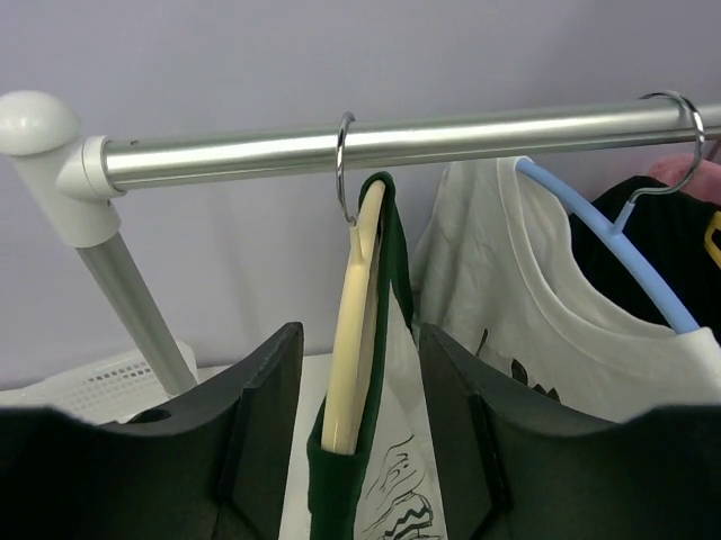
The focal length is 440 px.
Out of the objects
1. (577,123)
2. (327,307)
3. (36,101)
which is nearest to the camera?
(36,101)

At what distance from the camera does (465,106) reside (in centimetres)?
42.9

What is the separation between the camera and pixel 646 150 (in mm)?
483

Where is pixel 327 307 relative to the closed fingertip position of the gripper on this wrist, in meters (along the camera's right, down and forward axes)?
(-0.053, 0.029, 0.497)

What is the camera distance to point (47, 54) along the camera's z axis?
35.5 centimetres

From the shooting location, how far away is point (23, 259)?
512 millimetres

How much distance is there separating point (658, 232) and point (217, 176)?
0.366m

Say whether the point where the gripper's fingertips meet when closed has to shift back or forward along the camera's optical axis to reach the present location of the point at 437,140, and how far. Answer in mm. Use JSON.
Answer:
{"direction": "forward", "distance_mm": 33}

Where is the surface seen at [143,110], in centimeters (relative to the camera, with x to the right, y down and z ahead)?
(-20.2, -15.0, 39.8)

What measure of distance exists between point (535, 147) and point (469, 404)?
0.145 metres

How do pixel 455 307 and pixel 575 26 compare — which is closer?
pixel 575 26

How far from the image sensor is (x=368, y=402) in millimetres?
221

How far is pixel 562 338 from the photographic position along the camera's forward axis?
0.311 m

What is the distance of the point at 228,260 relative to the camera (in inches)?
21.69

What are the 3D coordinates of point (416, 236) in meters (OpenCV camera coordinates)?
(0.065, -0.048, 0.558)

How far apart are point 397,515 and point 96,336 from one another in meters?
0.502

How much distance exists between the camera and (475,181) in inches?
15.14

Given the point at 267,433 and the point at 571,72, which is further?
the point at 571,72

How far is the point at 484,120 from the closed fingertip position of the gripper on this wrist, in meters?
0.105

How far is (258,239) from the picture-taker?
0.528m

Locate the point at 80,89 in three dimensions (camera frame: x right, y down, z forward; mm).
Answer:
(-247, -161, 378)

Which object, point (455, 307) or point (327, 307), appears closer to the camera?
point (455, 307)

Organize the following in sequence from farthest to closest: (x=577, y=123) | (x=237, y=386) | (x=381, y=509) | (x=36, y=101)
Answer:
(x=381, y=509)
(x=577, y=123)
(x=36, y=101)
(x=237, y=386)

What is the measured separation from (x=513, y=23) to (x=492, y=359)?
315 millimetres

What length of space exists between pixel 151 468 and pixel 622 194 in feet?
1.678

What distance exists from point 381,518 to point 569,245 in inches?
10.73

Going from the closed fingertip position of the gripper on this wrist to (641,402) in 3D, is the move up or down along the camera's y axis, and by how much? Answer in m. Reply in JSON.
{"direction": "down", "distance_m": 0.053}
